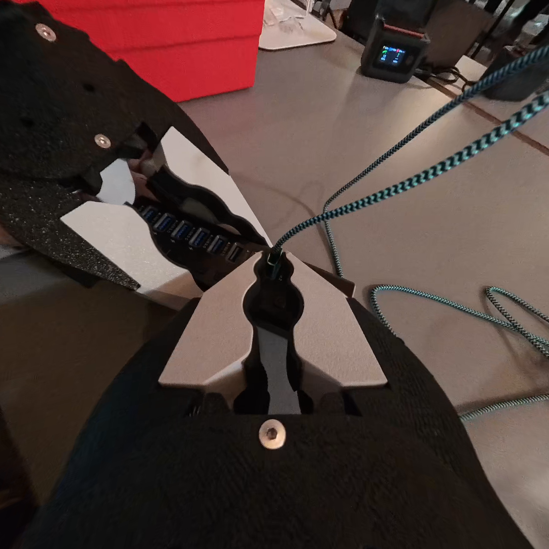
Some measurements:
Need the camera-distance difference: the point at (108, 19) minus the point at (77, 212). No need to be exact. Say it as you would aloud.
Eight centimetres
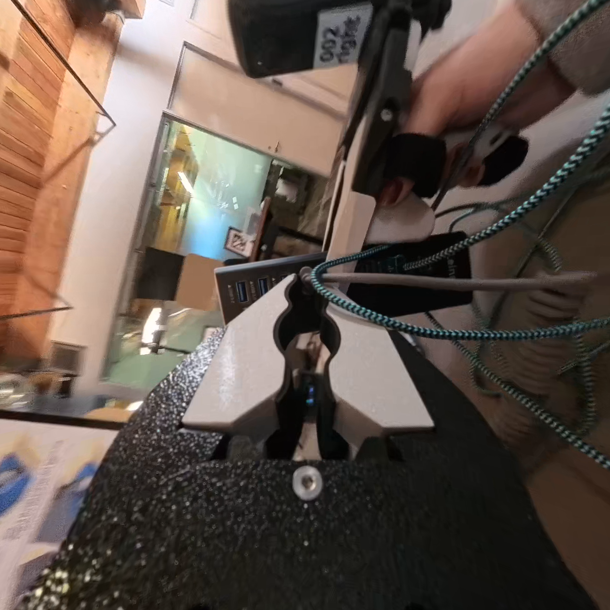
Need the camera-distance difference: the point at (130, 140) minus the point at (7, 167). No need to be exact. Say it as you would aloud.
Sixty-nine centimetres
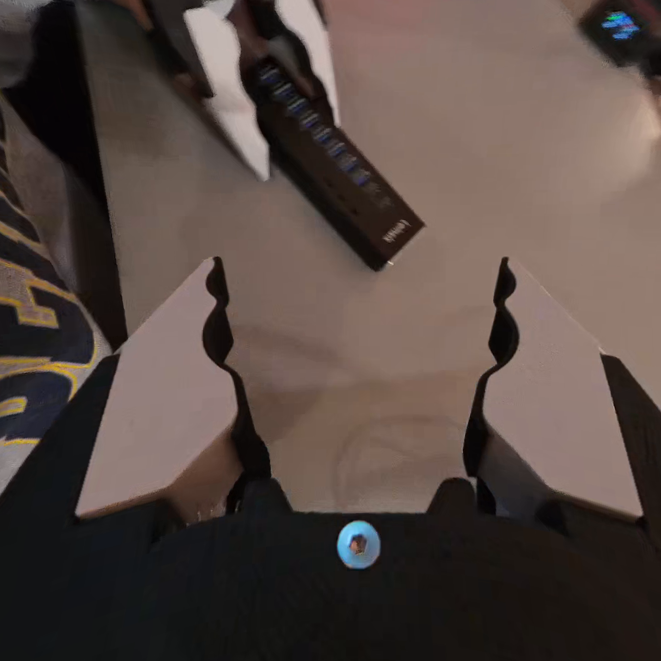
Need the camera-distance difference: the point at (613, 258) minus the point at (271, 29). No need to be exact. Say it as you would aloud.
Twelve centimetres
